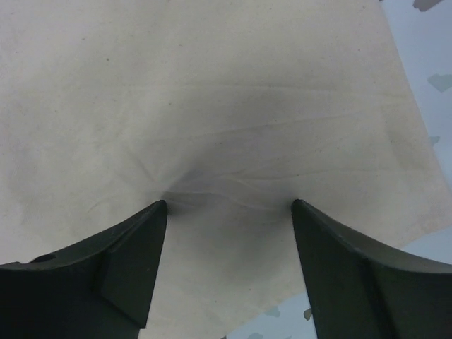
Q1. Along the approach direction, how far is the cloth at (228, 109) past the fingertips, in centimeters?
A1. 2.4 centimetres

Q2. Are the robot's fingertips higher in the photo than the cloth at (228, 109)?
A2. no

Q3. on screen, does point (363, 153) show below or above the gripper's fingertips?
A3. above

